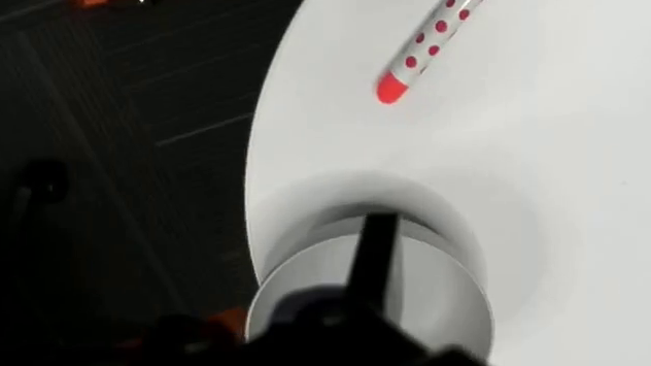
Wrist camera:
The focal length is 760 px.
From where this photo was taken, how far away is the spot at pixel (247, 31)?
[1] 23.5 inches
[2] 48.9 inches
[2] 48.9 inches
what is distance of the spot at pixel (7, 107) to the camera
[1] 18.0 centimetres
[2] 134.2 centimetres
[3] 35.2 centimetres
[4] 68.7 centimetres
[2] 134.2 centimetres
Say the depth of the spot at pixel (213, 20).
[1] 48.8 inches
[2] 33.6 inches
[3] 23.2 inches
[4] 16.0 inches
[1] 48.8 inches
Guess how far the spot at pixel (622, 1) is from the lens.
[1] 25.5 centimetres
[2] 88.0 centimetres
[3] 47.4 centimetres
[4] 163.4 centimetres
[3] 47.4 centimetres
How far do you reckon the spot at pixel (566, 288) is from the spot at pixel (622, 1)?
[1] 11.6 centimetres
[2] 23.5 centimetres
[2] 23.5 centimetres
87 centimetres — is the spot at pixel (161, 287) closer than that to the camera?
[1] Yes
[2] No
[2] No
